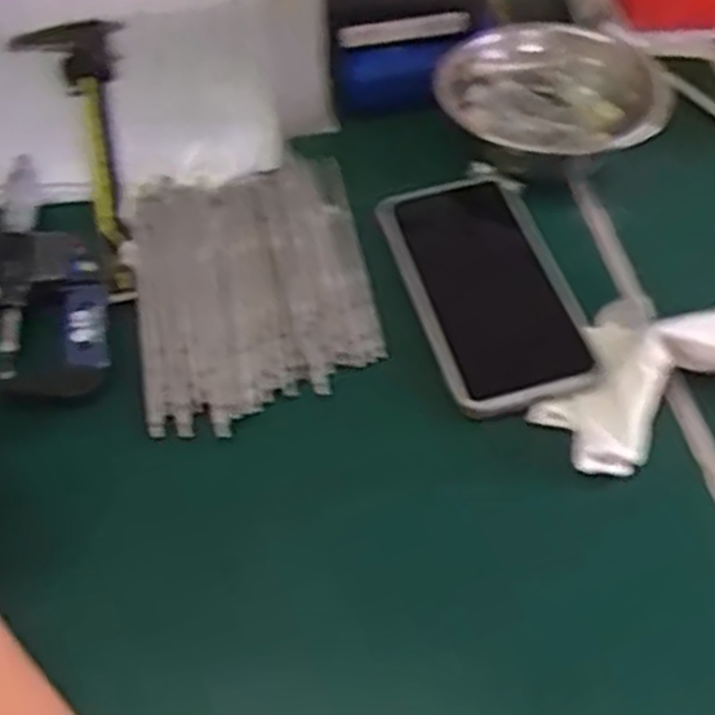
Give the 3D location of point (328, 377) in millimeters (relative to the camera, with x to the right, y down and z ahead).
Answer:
(-14, 10, 479)

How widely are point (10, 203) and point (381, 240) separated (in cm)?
20.5

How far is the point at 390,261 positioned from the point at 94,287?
0.154m

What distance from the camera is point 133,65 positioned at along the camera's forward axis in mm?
628

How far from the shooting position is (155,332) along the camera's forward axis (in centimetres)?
48.9

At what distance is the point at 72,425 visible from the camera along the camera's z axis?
0.455 meters

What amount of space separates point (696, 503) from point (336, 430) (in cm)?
16.7

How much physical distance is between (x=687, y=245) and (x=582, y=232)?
0.060 metres

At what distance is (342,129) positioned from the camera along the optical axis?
0.585m

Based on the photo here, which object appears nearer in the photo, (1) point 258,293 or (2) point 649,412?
(2) point 649,412

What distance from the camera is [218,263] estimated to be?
513 mm

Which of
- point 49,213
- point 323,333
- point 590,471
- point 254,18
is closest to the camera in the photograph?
point 590,471

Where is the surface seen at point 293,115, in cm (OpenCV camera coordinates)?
(-3.8, -14.4, 58.5)

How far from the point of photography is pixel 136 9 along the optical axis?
66.7 cm

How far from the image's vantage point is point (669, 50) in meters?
0.676

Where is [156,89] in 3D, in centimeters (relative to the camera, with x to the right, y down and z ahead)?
(-12.5, -16.6, 61.2)

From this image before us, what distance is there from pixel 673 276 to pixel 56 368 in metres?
0.347

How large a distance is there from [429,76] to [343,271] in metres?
0.156

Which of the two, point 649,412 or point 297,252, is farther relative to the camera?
point 297,252

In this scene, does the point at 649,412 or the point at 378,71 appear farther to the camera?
the point at 378,71

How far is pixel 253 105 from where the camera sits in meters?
0.590

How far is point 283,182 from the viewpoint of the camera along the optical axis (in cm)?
55.0

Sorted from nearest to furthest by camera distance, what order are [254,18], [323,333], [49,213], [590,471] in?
[590,471], [323,333], [49,213], [254,18]
